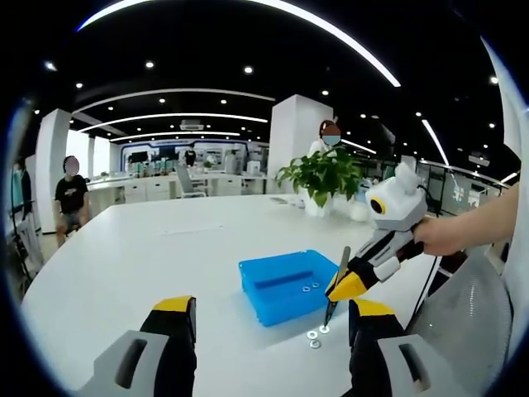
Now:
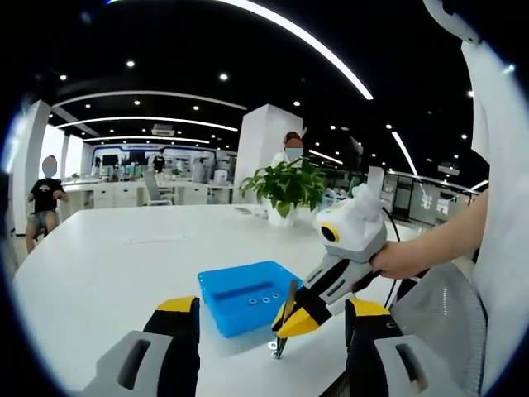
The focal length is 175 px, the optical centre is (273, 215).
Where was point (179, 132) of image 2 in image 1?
[208, 126]
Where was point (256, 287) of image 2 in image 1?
[296, 276]
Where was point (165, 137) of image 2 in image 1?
[195, 132]
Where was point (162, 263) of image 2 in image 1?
[200, 253]
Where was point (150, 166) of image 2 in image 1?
[181, 160]
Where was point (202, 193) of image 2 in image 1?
[235, 184]
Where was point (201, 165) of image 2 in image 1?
[233, 156]
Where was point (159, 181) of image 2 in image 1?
[192, 174]
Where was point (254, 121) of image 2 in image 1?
[284, 111]
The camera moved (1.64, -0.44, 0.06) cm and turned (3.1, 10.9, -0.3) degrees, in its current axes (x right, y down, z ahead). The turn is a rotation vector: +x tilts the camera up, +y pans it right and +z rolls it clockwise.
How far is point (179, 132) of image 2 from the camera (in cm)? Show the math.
Match in image 1: (208, 126)
Lens distortion: too large to triangulate
Depth ≈ 419.1 cm
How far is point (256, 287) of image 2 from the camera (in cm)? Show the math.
Match in image 1: (296, 276)
Lens distortion: small
Corrected for the turn = (296, 276) rotated by (-3.1, -10.9, 0.3) degrees = (262, 286)
Shift in x = 262 - 256 = 6 px, too small to triangulate
Depth ≈ 34.0 cm
